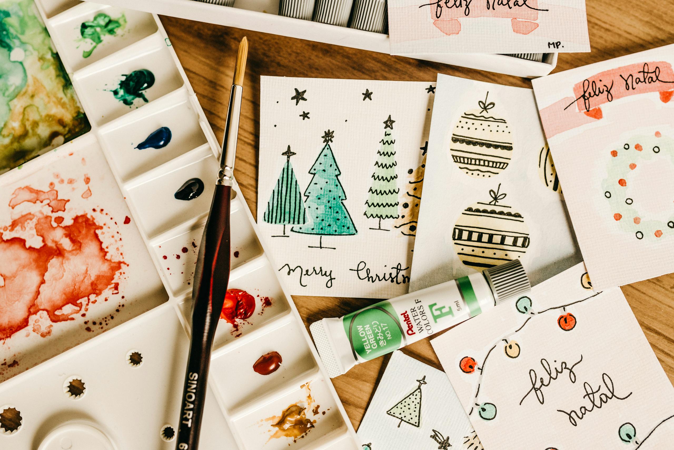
Give me the depth of the watercolor paint tube @ x=412, y=316. Give it in inches. Answer in a sentence. It's 6.2 inches away.
Please verify whether the lens is less than 9 inches from the point at x=510, y=232. Write 1 for yes and 0 for no. 1
Say the depth of the point at x=219, y=67. Give it in inches. Tell me briefly. 6.5 inches or so.
Estimate how far from the lens the point at x=609, y=124 is. Give it in inches. Answer in a sentence. The depth is 6.6 inches.
i need the depth for the point at x=88, y=265
Give it in inches. Tell me briefly. About 6.2 inches from the camera.
